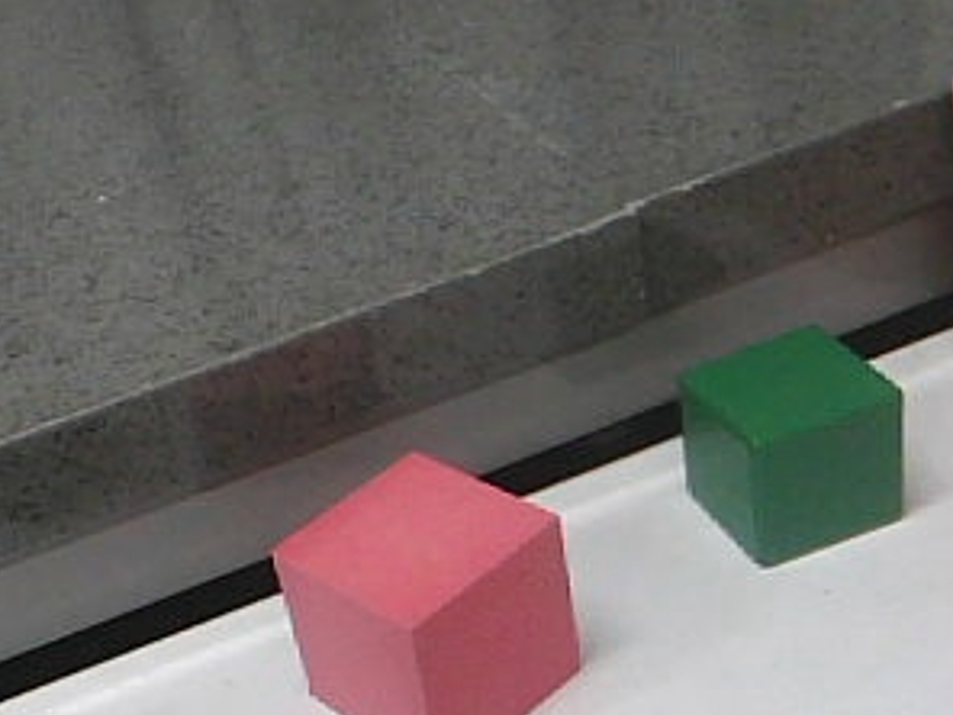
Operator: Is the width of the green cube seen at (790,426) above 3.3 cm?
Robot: Yes
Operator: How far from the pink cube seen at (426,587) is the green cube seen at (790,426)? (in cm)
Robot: Roughly 12.6 cm
